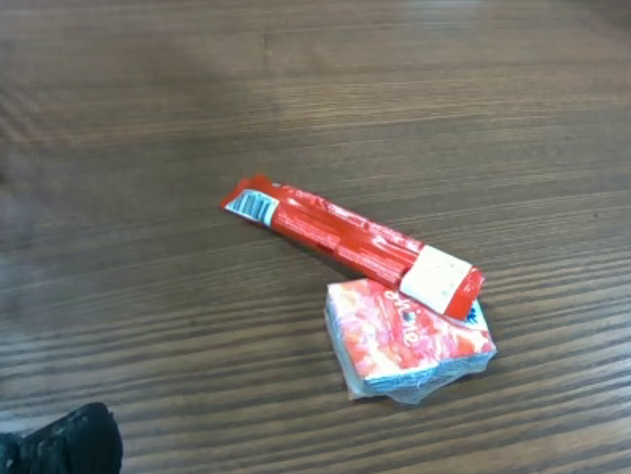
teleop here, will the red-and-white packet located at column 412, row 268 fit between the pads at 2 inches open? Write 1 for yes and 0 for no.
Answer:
1
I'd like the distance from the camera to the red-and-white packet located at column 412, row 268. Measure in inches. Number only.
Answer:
9.9
